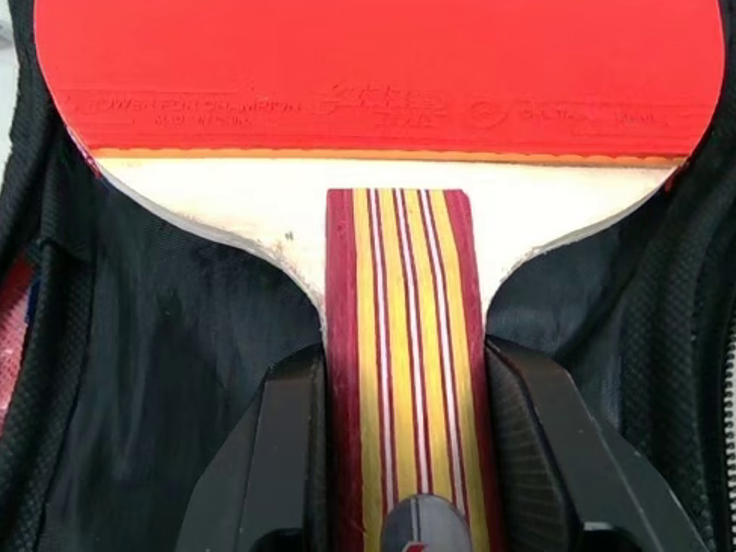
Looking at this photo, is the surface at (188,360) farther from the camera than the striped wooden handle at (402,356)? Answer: Yes
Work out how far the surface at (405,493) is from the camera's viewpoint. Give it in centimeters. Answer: 7.7
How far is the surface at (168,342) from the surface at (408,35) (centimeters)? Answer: 7.7
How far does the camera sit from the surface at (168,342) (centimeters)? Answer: 11.4
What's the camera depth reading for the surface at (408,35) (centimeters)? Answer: 12.1
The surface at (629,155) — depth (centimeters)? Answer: 11.7
